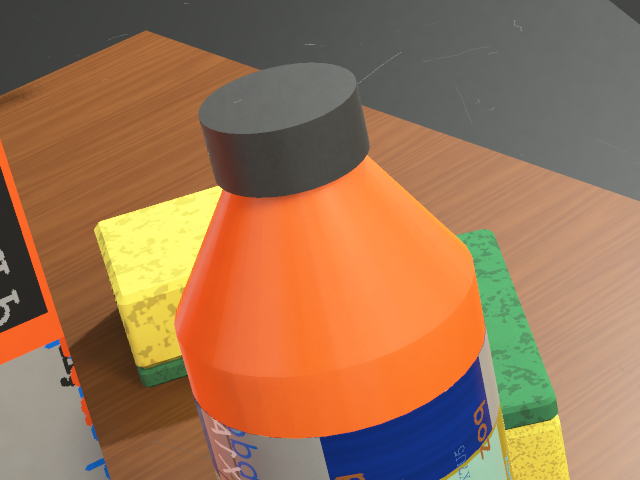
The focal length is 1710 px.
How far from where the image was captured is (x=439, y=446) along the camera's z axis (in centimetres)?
32.4

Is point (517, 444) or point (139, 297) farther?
point (139, 297)

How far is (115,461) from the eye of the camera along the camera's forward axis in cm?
47.3

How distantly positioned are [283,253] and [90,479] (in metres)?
0.082

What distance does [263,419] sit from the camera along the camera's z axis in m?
0.318

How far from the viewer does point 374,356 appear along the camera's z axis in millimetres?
310

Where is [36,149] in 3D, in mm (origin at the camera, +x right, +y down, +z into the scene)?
(-112, -36, 678)

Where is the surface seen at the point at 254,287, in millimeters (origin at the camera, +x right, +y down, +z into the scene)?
(-12, 9, 314)

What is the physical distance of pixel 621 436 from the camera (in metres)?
0.435

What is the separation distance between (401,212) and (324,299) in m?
0.024

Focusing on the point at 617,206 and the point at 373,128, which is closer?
the point at 617,206

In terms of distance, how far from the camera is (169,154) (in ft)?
2.124

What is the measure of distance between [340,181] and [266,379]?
0.039 m

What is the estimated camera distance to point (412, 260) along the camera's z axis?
31.7 cm

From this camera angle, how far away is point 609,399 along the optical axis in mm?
450

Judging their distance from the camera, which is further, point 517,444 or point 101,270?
point 101,270

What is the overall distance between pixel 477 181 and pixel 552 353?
0.113 m
